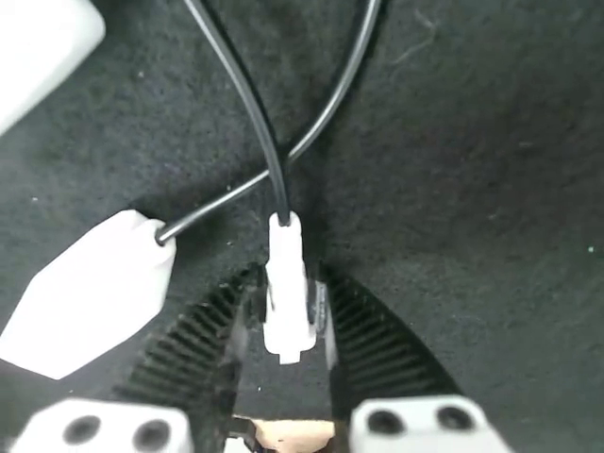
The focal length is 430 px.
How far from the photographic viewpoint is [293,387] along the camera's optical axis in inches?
6.51

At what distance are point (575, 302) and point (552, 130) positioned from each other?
0.204ft

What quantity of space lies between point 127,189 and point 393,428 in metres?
0.087

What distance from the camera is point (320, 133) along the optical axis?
10.4 cm

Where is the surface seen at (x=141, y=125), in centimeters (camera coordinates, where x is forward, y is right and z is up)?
(10.5, -3.8, 2.3)

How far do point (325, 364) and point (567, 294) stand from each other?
0.269 ft

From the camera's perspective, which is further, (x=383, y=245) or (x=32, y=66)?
(x=383, y=245)

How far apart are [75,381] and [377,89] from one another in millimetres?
160

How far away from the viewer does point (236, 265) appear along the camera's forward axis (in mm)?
130

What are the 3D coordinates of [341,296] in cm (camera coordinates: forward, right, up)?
(11.3, 1.2, -2.0)

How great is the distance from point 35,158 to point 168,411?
0.075 metres

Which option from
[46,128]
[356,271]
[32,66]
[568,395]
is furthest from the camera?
[568,395]

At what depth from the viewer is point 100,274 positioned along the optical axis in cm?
10.8

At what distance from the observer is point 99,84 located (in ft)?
0.325

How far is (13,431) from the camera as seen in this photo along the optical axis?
198mm

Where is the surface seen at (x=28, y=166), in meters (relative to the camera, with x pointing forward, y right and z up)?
(0.113, -0.070, 0.014)

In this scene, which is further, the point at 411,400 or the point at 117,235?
the point at 117,235

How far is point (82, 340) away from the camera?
113 mm

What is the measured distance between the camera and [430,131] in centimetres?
10.2

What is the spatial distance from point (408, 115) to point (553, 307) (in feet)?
0.270

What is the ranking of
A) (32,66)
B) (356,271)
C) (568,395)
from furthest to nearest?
(568,395), (356,271), (32,66)

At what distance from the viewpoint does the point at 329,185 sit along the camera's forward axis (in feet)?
0.369

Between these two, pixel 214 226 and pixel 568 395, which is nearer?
pixel 214 226
